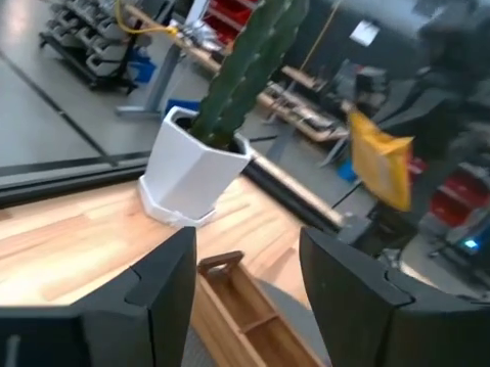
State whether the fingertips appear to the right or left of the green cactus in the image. left
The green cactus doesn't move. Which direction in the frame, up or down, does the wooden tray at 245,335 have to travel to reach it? up
